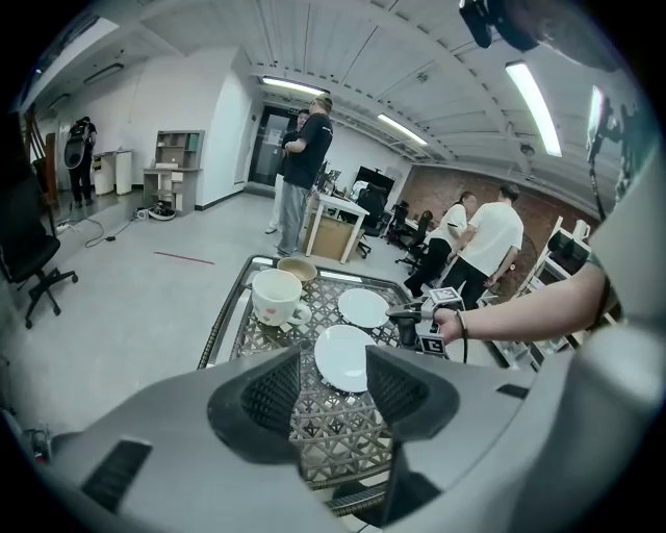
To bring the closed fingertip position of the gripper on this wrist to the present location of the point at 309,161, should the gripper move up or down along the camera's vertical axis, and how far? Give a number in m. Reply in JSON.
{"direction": "up", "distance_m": 0.991}

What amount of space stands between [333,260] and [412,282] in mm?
1159

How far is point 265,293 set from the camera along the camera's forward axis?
1.113 feet

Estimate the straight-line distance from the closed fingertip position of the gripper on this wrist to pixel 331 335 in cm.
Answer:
26.1

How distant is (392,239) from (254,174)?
15.726 feet

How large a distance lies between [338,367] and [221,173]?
3779 mm

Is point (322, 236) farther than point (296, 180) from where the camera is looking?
Yes

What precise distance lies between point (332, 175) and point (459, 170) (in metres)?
3.208

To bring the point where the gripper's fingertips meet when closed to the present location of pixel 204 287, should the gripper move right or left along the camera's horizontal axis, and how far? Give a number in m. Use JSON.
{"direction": "left", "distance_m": 1.070}

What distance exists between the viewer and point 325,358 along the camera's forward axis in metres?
0.294

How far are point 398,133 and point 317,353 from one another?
5044mm

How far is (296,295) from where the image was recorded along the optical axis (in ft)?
1.001

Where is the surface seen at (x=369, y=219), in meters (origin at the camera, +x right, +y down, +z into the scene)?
(0.680, -0.891, 2.648)

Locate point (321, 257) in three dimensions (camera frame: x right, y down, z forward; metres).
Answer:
(-0.138, -0.160, 2.087)

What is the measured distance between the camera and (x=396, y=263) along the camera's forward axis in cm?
294.7

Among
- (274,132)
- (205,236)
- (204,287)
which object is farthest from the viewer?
(274,132)

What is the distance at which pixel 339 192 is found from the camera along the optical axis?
2.703 metres

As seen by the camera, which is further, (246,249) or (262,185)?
(262,185)

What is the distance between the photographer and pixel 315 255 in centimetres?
207.3

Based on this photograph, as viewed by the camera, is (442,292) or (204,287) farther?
(204,287)

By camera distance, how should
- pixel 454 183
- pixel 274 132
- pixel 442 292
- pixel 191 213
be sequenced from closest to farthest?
1. pixel 442 292
2. pixel 191 213
3. pixel 454 183
4. pixel 274 132

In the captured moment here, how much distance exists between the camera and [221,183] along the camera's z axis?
2625 millimetres

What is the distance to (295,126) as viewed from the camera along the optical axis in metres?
3.631

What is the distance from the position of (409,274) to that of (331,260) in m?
1.593

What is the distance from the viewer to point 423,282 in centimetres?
198.5

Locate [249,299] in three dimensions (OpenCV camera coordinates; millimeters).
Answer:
(-208, 75, 369)

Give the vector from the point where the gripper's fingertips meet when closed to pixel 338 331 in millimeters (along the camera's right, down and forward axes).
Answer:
(10, 98, 258)
